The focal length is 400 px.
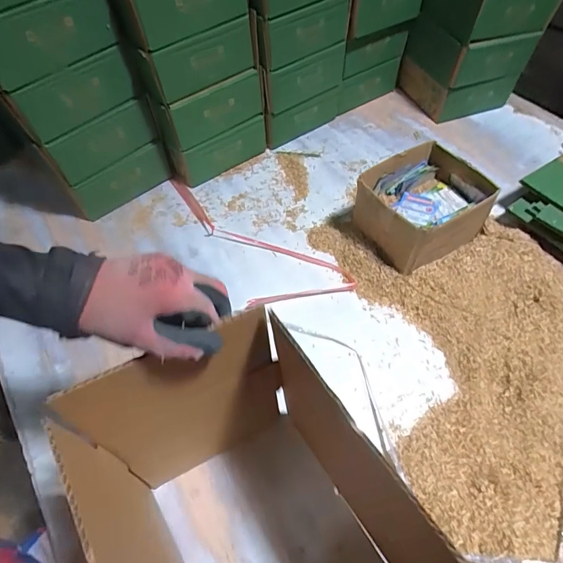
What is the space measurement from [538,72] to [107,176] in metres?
1.855

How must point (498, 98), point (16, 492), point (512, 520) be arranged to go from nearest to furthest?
point (512, 520), point (498, 98), point (16, 492)

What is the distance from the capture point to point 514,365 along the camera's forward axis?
1.881ft

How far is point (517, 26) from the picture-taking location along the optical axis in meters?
0.840

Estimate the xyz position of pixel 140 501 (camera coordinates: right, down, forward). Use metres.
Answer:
(-0.162, 0.253, 0.461)

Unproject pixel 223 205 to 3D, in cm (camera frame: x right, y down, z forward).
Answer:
(-11.3, -14.8, 78.3)

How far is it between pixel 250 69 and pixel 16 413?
671 mm

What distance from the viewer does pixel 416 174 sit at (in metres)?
0.707

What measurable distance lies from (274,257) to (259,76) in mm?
344

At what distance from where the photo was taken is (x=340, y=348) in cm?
61.2

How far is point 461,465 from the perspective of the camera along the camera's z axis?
1.619ft

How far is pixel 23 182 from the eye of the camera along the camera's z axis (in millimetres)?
790

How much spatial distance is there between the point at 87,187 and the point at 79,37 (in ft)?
0.806

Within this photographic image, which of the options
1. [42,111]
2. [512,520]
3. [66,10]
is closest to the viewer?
[512,520]

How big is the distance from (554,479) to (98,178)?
81.9 cm

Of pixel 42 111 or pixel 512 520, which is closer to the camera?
pixel 512 520

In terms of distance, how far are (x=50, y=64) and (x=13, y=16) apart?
0.200 feet

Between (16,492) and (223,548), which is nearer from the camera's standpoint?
(223,548)

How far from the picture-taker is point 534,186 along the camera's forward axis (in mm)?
726

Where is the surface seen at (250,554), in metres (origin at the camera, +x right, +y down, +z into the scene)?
(-0.036, 0.316, 0.464)

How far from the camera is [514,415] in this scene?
1.752 ft

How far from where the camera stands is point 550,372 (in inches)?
21.72

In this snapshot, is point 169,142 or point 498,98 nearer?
point 169,142
